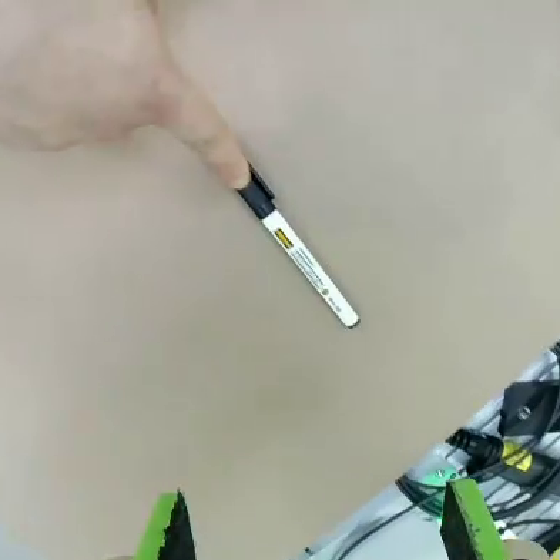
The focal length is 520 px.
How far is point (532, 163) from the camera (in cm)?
30.3
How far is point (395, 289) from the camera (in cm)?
32.6
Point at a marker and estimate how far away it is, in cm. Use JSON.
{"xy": [255, 193], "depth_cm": 28.9}
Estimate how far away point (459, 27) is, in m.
0.269
